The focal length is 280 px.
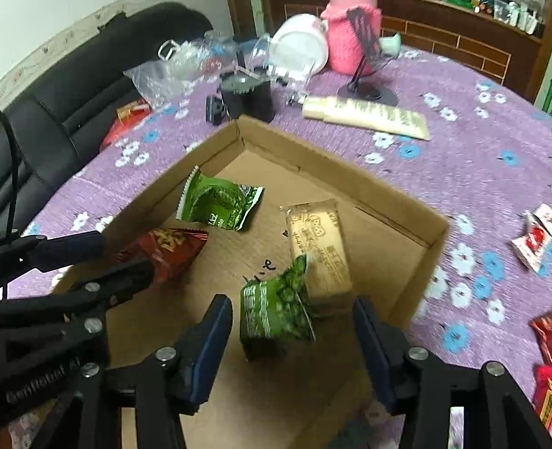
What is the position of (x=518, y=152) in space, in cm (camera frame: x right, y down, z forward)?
(29.6, -9.1, 23.0)

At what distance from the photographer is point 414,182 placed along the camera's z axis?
225mm

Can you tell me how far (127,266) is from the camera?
0.406 feet

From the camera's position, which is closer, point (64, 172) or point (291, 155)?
point (291, 155)

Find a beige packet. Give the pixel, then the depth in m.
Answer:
(318, 239), 0.184 m

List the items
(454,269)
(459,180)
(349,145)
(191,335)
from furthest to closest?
(349,145)
(459,180)
(454,269)
(191,335)

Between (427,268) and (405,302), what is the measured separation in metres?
0.03

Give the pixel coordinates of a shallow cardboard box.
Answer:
(339,168)

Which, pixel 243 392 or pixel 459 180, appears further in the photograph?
pixel 459 180

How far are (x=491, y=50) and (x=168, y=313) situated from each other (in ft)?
3.63

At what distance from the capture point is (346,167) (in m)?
0.19

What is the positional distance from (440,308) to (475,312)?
0.03 metres

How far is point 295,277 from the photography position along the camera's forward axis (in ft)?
0.46

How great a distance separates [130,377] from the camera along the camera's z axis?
0.06 m

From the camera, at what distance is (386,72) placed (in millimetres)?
353

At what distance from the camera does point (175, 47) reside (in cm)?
96.9

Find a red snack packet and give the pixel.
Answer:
[166, 249]

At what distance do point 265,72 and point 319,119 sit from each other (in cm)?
8.3

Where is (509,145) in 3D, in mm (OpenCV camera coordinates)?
(288, -101, 238)

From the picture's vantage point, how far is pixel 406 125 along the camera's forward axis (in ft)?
0.84

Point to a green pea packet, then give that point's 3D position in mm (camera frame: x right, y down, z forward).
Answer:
(277, 310), at (0, 44, 134)
